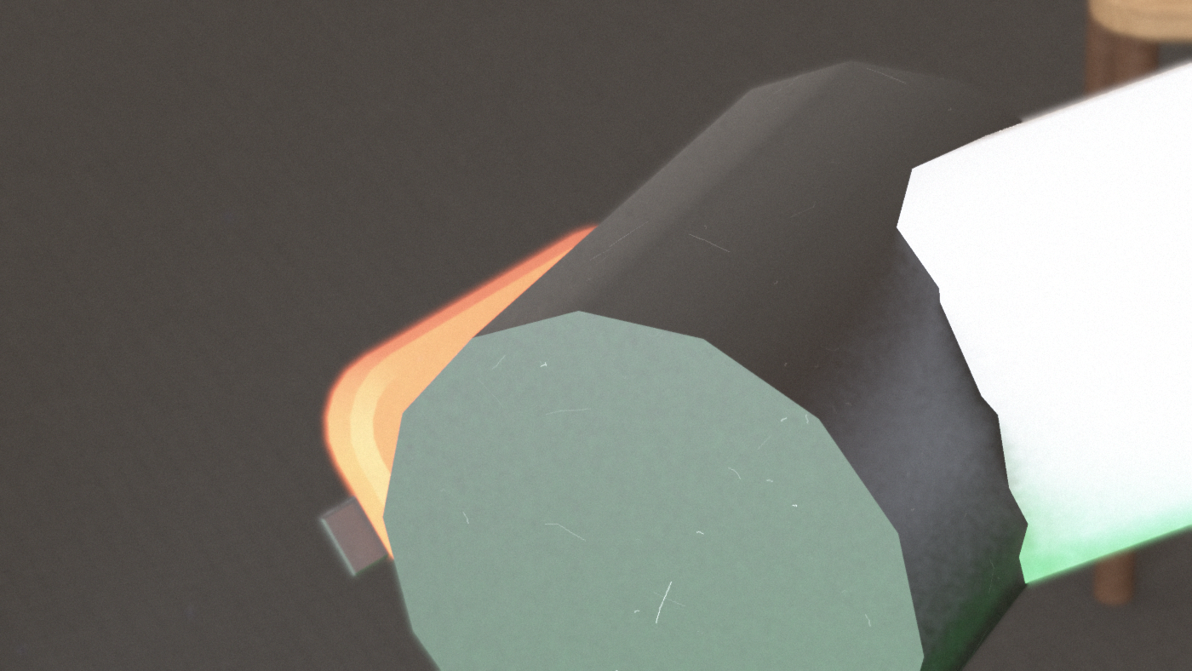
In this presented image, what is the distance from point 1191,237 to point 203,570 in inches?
89.95

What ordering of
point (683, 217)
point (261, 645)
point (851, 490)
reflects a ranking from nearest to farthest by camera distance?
point (851, 490) < point (683, 217) < point (261, 645)

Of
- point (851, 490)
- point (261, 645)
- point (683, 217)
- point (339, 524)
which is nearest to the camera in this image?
point (851, 490)

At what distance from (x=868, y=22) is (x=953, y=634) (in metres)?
3.119

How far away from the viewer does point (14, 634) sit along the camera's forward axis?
266.0 cm

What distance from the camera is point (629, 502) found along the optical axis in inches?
18.65

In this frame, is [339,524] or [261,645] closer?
[339,524]

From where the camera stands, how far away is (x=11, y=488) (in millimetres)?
2841

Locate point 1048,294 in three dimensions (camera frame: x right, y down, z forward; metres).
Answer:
(0.058, -0.005, 0.482)

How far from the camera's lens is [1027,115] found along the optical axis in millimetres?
3377

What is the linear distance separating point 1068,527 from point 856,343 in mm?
44

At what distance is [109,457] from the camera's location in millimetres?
2878

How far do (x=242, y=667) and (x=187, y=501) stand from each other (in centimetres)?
23.4

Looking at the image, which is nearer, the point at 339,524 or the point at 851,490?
the point at 851,490

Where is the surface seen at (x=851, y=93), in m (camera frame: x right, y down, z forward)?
(0.035, -0.033, 0.519)

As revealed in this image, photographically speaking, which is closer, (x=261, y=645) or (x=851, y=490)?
(x=851, y=490)

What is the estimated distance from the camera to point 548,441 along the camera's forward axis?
0.476 m

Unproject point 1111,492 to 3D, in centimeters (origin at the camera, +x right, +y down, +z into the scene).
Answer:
(6.7, 2.0, 48.9)

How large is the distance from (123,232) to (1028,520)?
277.0 cm

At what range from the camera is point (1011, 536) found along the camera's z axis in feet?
1.592

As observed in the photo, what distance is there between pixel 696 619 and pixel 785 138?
70 mm

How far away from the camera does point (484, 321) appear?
64.2 cm

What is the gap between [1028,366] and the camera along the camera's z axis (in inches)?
18.93
